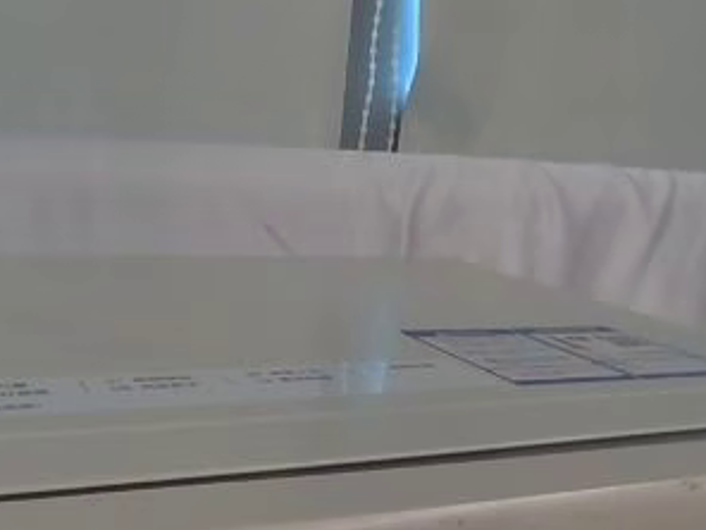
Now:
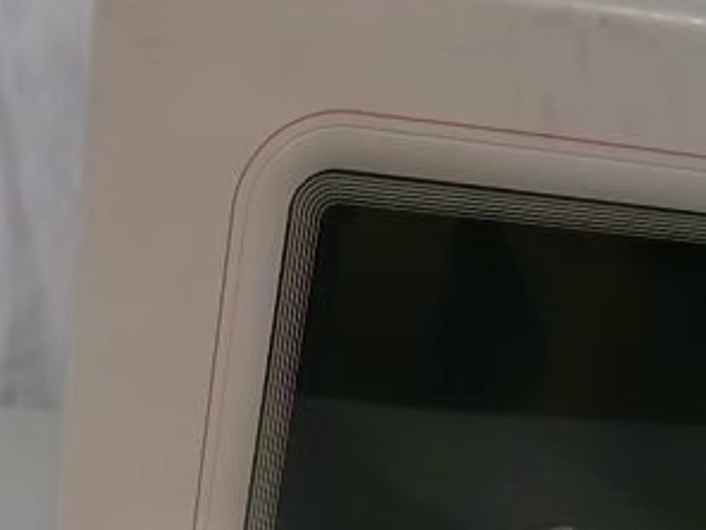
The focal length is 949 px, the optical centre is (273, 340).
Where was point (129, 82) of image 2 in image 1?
out of view
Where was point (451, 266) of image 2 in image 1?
out of view
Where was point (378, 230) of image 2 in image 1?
out of view
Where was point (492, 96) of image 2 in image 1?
out of view
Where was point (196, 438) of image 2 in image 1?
out of view
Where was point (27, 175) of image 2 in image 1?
out of view
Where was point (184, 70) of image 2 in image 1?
out of view
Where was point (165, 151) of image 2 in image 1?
out of view
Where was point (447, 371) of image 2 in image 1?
out of view
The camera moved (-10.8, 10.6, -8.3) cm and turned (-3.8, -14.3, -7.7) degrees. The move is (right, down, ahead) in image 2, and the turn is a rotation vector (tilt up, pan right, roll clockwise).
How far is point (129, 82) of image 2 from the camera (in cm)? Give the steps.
Match in image 1: out of view, so can't triangulate
Depth ≈ 22.2 cm
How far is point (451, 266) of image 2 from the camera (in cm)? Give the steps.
Match in image 1: out of view, so can't triangulate
Depth ≈ 25.8 cm
